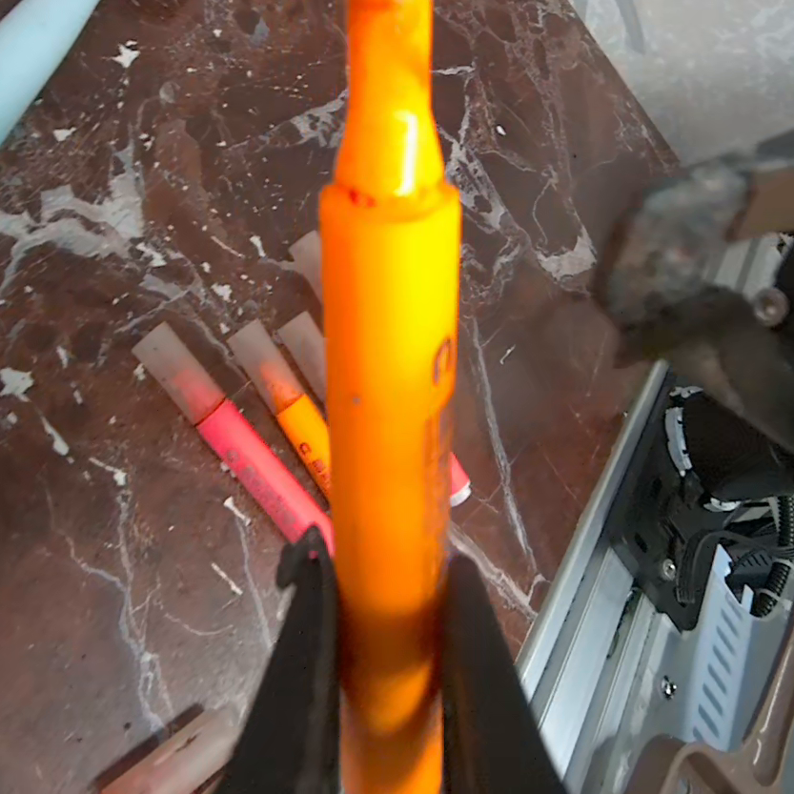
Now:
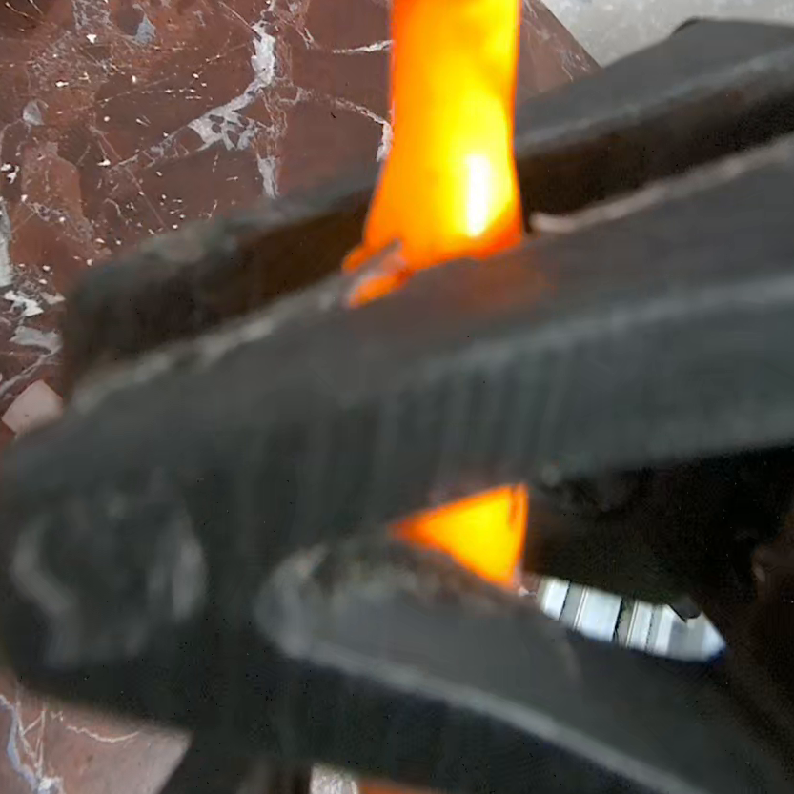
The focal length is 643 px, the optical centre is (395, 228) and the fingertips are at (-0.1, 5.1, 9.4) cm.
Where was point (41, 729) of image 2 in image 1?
[145, 612]
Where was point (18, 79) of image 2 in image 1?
[157, 61]
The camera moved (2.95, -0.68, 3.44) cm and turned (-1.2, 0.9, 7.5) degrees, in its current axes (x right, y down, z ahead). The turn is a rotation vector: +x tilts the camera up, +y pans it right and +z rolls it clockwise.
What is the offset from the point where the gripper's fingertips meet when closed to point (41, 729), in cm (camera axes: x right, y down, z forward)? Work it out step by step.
Match in image 1: (145, 612)
Lens distortion: small
Without the rotation = (145, 612) rotated by (1.2, -0.9, -7.5) degrees = (188, 626)
Disparity in x = 188 - 41 = 147 px
Pixels from centre = 188 - 395 = -207 px
Depth = (focal length * move right - pixels from centre * move ahead) / disparity = (643 * 2.95 - (-207) * 3.44) / 147 = (1896.85 - (-712.08)) / 147 = 2608.93 / 147 = 17.7 cm
Right of the camera: about -9.7 cm
Down from the camera: about 12.9 cm
Offset = (right, down, depth) - fingertips = (-9.7, 12.9, 17.7) - (-0.1, 5.1, 9.4) = (-9.6, 7.8, 8.3) cm
Is that point where the fingertips would close? no
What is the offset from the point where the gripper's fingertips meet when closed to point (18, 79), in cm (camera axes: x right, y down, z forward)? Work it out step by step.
Match in image 1: (157, 61)
Lens distortion: small
Without the rotation = (157, 61) rotated by (1.2, -0.9, -7.5) degrees = (123, 79)
Disparity in x = 123 - 18 = 105 px
Pixels from centre = 123 - 395 = -272 px
Depth = (focal length * move right - pixels from centre * move ahead) / disparity = (643 * 2.95 - (-272) * 3.44) / 105 = (1896.85 - (-935.68)) / 105 = 2832.53 / 105 = 27.0 cm
Right of the camera: about -15.9 cm
Down from the camera: about -5.9 cm
Offset = (right, down, depth) - fingertips = (-15.9, -5.9, 27.0) - (-0.1, 5.1, 9.4) = (-15.8, -11.0, 17.6) cm
Is that point where the fingertips would close? no
